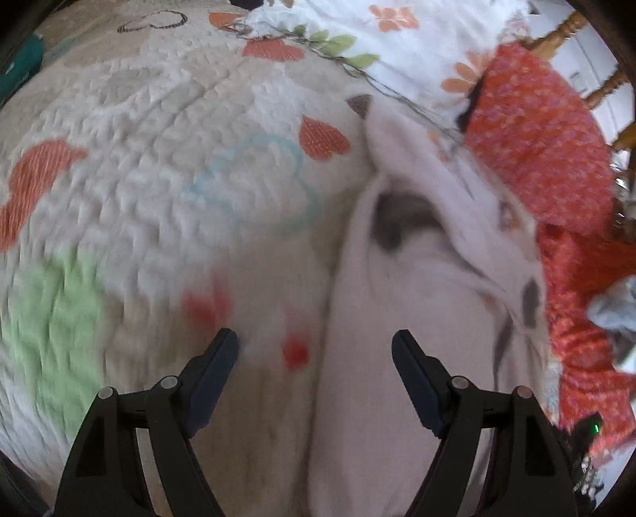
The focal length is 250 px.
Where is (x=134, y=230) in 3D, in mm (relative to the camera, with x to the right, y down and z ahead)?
(-102, -20, 110)

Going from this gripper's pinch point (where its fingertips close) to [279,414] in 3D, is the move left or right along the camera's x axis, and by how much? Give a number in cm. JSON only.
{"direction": "left", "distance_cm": 1.9}

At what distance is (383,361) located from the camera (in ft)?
0.50

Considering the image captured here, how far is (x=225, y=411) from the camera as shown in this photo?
102 mm

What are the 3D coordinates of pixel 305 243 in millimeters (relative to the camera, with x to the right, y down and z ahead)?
(-6, -15, 163)

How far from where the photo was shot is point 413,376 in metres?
0.08

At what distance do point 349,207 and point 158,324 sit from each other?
16.0cm

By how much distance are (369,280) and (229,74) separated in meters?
0.25

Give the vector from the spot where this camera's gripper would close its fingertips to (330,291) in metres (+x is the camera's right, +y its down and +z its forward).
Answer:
(0.010, -0.018, 0.027)

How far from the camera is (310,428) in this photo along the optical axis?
0.12 meters

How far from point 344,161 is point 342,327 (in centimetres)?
15.0

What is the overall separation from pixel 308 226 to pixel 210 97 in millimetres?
153

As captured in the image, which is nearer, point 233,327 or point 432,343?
point 233,327

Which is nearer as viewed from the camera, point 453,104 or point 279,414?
point 279,414

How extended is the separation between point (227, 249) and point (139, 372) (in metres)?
0.09

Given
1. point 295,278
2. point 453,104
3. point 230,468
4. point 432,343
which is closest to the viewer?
point 230,468

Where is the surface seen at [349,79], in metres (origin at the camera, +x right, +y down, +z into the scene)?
(0.049, -0.266, 0.273)

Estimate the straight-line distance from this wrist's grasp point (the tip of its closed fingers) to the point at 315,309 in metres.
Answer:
0.02

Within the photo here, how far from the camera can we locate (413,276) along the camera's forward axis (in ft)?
0.63

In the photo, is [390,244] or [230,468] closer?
[230,468]

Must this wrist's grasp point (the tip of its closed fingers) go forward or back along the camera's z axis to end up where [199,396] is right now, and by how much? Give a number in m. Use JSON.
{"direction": "back", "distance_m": 0.063}

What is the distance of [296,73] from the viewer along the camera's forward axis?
231 mm

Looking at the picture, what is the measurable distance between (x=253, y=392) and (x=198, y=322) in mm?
46

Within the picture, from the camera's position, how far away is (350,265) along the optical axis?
0.17 meters

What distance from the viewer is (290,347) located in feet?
0.43

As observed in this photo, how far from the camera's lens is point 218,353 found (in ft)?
0.29

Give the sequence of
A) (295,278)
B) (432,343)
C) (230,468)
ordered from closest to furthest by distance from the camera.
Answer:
(230,468) → (295,278) → (432,343)
